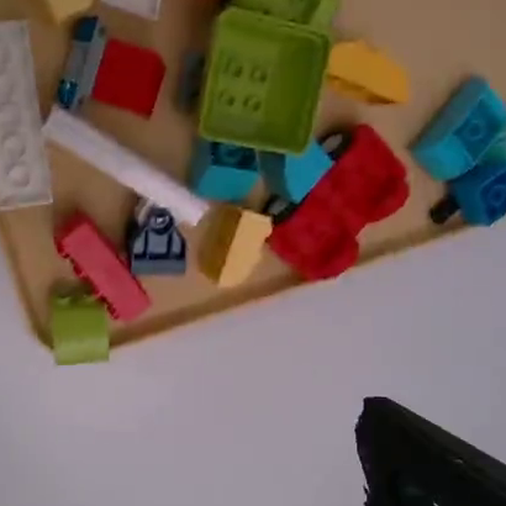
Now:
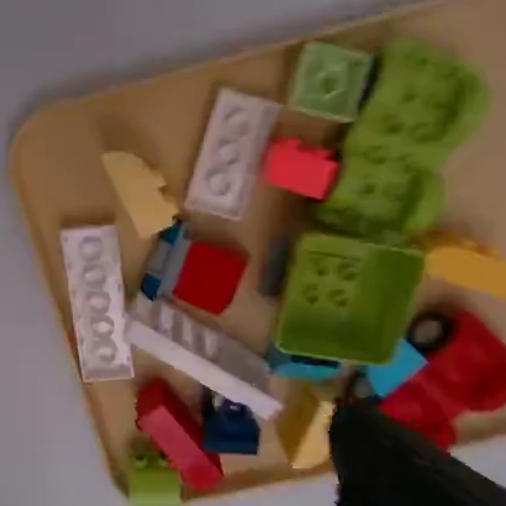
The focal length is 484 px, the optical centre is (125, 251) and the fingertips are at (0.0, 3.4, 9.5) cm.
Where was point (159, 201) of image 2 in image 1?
out of view
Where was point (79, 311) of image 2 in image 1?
out of view
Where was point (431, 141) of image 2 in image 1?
out of view
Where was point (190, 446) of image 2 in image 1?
[116, 267]
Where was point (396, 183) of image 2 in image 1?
out of view
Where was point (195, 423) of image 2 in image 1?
[119, 247]
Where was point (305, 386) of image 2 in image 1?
[226, 209]
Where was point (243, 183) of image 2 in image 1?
out of view
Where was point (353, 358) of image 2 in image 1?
[272, 145]
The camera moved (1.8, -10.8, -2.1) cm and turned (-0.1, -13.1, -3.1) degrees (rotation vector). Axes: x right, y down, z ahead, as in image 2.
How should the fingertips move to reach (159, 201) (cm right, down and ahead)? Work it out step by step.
Same point in image 1: out of view, so can't triangulate
Estimated depth ≈ 25.7 cm
Right of the camera = (x - centre x) * depth / focal length = (159 - 125) * 25.7 / 484 = 1.8 cm
Down from the camera = (y - centre y) * depth / focal length = (201 - 251) * 25.7 / 484 = -2.7 cm
Offset = (right, down, depth) - fingertips = (1.8, -2.7, 25.7) - (0.0, 3.4, 9.5) = (1.8, -6.1, 16.2) cm
Between the fingers? no
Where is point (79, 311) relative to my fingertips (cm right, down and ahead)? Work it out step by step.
Same point in image 1: out of view, so can't triangulate
Estimated depth ≈ 28.7 cm
Right of the camera = (x - centre x) * depth / focal length = (79 - 125) * 28.7 / 484 = -2.7 cm
Down from the camera = (y - centre y) * depth / focal length = (311 - 251) * 28.7 / 484 = 3.6 cm
Offset = (right, down, depth) - fingertips = (-2.7, 3.6, 28.7) - (0.0, 3.4, 9.5) = (-2.7, 0.2, 19.2) cm
Between the fingers? no
